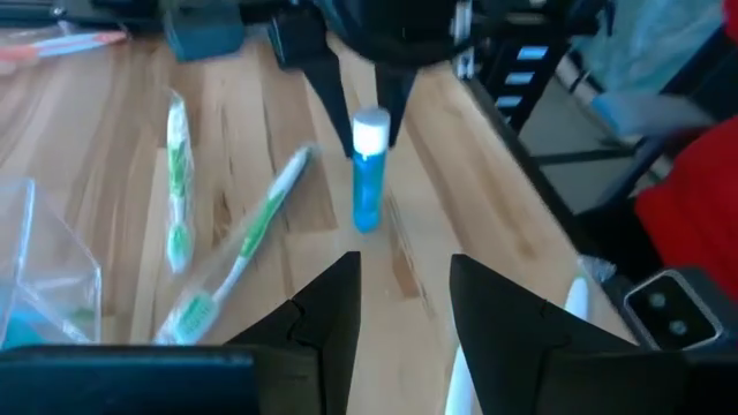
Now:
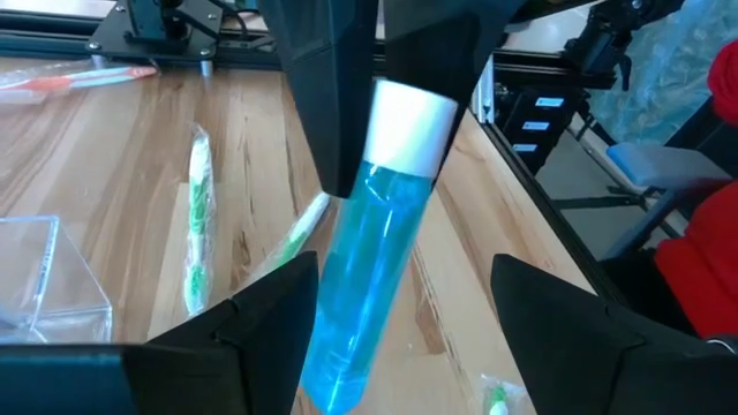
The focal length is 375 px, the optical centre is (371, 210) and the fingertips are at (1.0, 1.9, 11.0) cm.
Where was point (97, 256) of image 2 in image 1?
[82, 222]
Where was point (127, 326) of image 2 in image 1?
[117, 286]
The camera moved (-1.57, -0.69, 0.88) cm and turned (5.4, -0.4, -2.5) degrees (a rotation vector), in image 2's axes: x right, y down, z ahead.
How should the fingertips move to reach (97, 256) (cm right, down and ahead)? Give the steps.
Match in image 1: (82, 222)
Lens distortion: small
With the camera's turn undone = (82, 222) rotated by (-5.4, 0.4, 2.5) degrees = (83, 245)
Parallax in x = 83 − 97 = -14 px
Pixels from centre = 83 − 371 = -288 px
Depth = (focal length × move right − pixels from centre × move ahead) ÷ parallax = (375 × (-1.57) − (-288) × 0.88) ÷ (-14) = (-588.75 − (-253.44)) ÷ (-14) = -335.31 ÷ (-14) = 24.0 cm
Right of the camera ≈ -17.8 cm
Down from the camera ≈ 3.0 cm
From the fingertips = (right, down, depth) − fingertips = (-17.8, 3.0, 24.0) − (1.0, 1.9, 11.0) = (-18.8, 1.1, 13.0) cm
Between the fingers? no
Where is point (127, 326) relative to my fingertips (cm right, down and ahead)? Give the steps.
Match in image 1: (117, 286)
Lens distortion: small
With the camera's turn undone = (117, 286) rotated by (-5.4, 0.4, 2.5) degrees = (111, 312)
Parallax in x = 111 − 127 = -16 px
Pixels from centre = 111 − 371 = -260 px
Depth = (focal length × move right − pixels from centre × move ahead) ÷ parallax = (375 × (-1.57) − (-260) × 0.88) ÷ (-16) = (-588.75 − (-228.8)) ÷ (-16) = -359.95 ÷ (-16) = 22.5 cm
Right of the camera ≈ -14.9 cm
Down from the camera ≈ 7.1 cm
From the fingertips = (right, down, depth) − fingertips = (-14.9, 7.1, 22.5) − (1.0, 1.9, 11.0) = (-15.9, 5.2, 11.5) cm
Between the fingers? no
